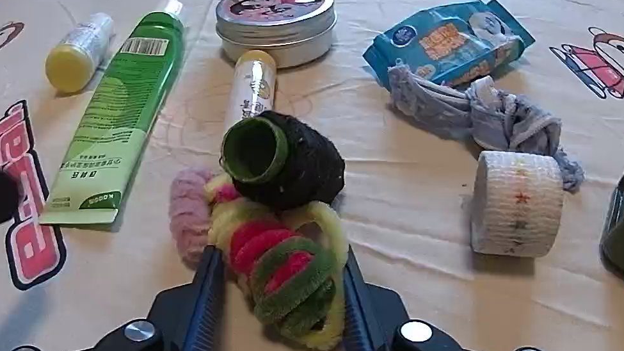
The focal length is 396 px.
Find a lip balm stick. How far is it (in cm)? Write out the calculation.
Position in the image: (253, 87)
Edge pixels: (231, 91), (274, 98)
Apparent size = √((274 - 231)² + (98 - 91)²) = 44 px
Real size ≈ 2.0 cm
Depth = focal length · real size / apparent size = 396 · 2.0 / 44 = 18.0 cm
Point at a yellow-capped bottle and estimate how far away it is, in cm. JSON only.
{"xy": [79, 51], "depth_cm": 21.1}
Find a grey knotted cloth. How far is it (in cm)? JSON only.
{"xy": [480, 119], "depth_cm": 14.2}
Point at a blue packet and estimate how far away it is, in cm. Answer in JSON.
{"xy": [451, 42], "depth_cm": 17.8}
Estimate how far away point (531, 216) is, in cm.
9.8
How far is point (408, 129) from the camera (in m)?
0.17
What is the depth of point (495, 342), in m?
0.10
